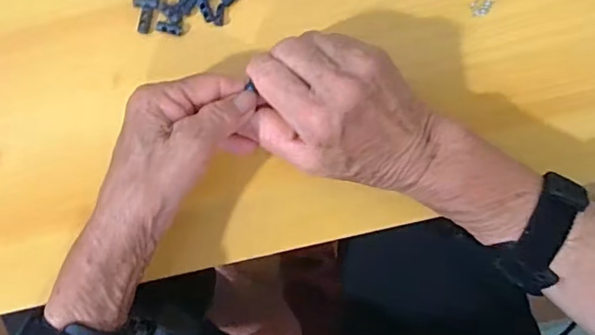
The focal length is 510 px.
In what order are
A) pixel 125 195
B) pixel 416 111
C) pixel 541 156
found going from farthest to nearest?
pixel 541 156
pixel 416 111
pixel 125 195

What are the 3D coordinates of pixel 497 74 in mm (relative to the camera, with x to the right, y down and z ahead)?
(134, -64, 355)

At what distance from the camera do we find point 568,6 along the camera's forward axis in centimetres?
35.7

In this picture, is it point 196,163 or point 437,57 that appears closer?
point 196,163

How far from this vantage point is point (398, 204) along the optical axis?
1.149 feet

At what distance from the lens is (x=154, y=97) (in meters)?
0.290

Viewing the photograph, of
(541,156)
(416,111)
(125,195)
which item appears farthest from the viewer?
(541,156)

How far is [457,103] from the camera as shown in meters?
0.350

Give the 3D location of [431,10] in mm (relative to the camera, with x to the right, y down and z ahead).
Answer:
(91, -109, 353)

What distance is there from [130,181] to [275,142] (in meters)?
0.090

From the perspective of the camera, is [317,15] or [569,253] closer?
[569,253]

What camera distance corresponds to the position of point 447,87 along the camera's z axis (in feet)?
1.151

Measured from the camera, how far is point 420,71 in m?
0.350

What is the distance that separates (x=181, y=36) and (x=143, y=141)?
4.45 inches

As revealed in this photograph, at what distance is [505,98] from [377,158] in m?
0.115

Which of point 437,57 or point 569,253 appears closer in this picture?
point 569,253

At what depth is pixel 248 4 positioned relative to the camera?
0.359 meters

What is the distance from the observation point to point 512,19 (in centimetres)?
35.6

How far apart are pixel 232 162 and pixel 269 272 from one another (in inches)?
17.06

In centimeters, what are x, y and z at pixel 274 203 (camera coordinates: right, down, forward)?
(-1.7, 2.4, 35.6)

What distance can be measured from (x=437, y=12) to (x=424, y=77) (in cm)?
4.6

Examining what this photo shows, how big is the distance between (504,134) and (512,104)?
22 mm

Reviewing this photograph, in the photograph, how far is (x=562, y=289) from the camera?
29.7cm
